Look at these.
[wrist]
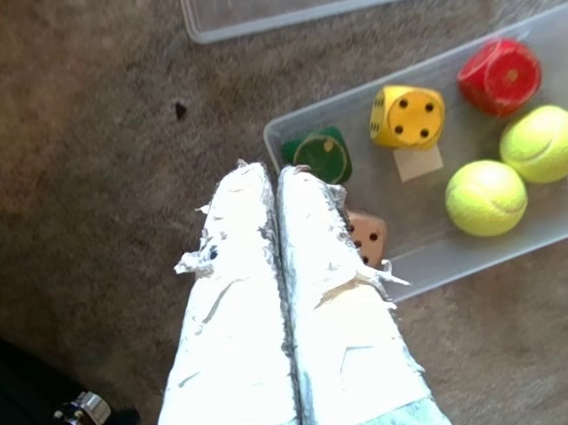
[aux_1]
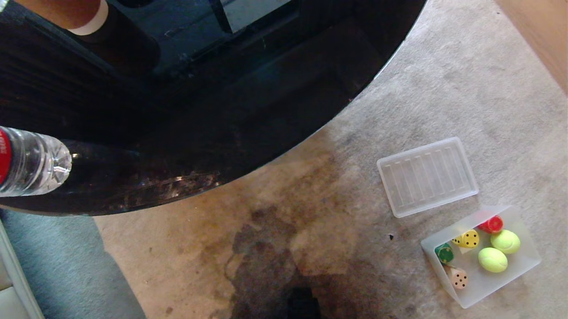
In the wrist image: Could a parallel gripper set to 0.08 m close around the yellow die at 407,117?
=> yes
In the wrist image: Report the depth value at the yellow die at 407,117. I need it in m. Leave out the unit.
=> 0.474
